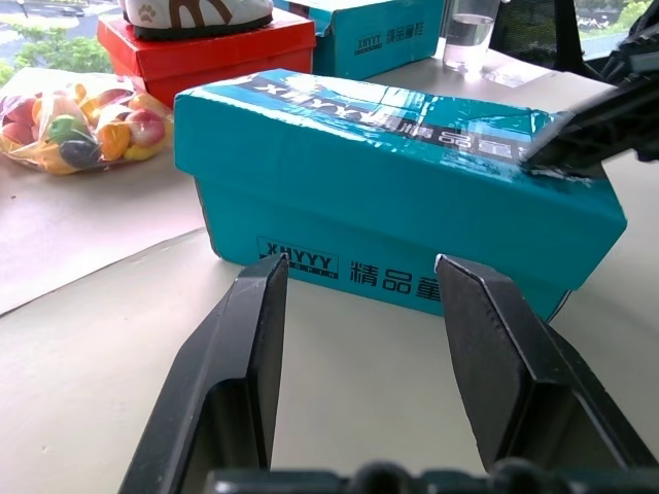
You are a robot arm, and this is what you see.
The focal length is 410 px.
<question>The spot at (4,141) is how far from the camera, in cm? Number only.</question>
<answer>30.7</answer>
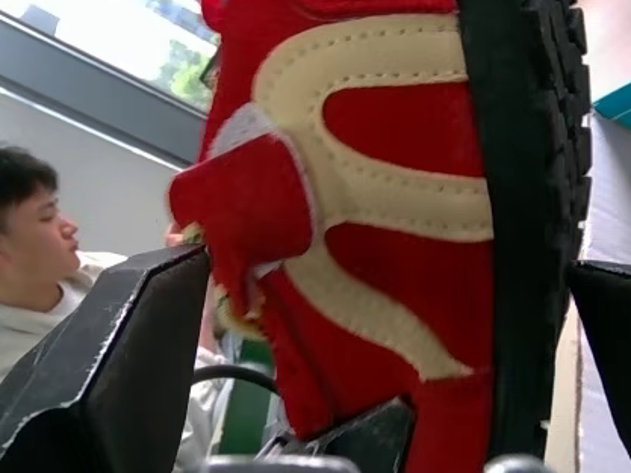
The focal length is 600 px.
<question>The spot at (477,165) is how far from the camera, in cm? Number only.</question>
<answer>9.2</answer>
